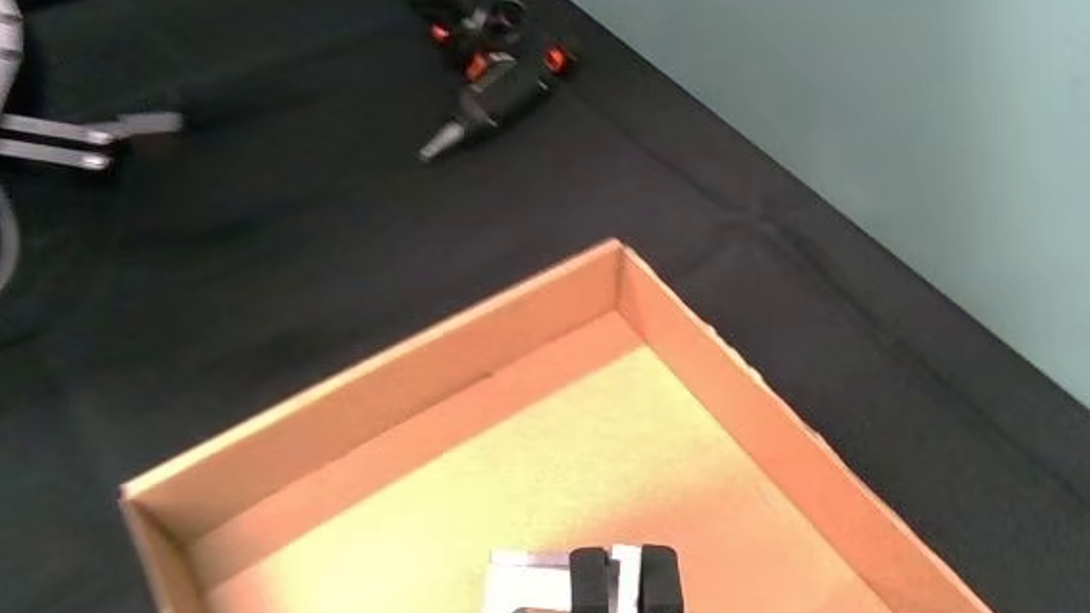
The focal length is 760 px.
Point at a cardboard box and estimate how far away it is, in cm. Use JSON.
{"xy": [572, 413], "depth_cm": 30.7}
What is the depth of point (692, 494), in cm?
28.7
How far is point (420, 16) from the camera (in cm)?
46.7
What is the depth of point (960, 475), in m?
0.294
